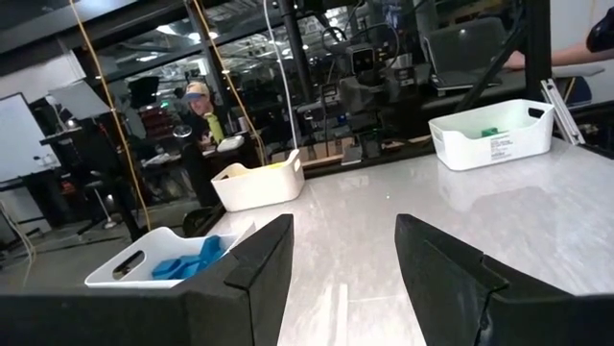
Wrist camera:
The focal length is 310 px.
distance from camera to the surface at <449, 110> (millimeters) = 944
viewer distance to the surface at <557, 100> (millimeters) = 593
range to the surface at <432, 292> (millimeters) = 80
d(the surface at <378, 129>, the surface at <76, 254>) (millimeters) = 3585
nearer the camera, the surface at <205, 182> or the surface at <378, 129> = surface at <378, 129>
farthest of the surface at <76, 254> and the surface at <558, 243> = surface at <76, 254>
